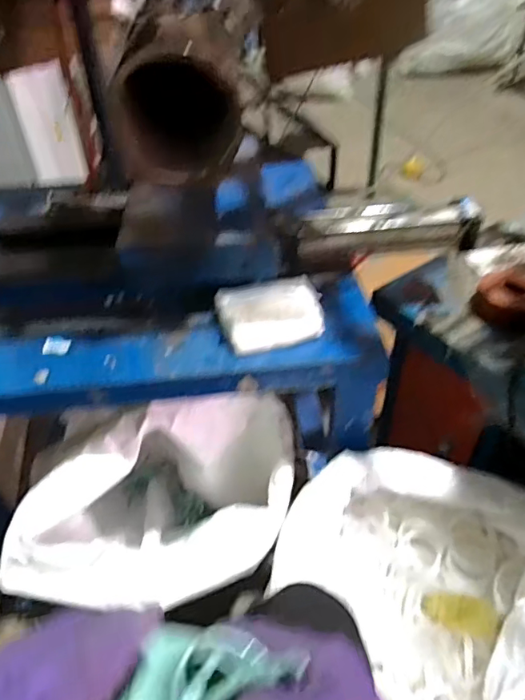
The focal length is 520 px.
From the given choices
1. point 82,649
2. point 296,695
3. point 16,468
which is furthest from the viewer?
point 16,468

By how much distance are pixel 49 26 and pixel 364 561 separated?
94.9 cm

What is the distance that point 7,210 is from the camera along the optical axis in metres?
0.963

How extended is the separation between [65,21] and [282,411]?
27.54 inches

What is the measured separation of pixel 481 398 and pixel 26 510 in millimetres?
669

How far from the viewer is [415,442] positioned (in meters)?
0.990

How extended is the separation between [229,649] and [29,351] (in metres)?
0.476

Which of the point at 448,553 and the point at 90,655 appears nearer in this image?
the point at 90,655

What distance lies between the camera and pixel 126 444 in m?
0.742

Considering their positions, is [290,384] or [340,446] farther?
[340,446]

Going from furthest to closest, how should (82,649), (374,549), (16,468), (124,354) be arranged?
(16,468) → (374,549) → (124,354) → (82,649)

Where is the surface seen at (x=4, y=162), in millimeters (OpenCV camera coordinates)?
(-641, -464, 1297)

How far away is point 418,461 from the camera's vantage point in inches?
29.26

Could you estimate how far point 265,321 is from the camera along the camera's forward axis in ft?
2.189

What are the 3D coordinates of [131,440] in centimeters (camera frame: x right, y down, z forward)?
(-18.6, 12.8, 74.3)

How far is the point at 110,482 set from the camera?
2.441ft

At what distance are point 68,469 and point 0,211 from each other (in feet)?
1.752

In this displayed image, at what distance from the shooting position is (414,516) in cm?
78.8

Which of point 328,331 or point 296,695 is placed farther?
point 328,331

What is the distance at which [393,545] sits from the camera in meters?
0.770

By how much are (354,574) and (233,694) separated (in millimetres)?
401

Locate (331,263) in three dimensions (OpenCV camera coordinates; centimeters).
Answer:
(10.4, -13.0, 78.7)

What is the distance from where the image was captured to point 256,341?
26.16 inches
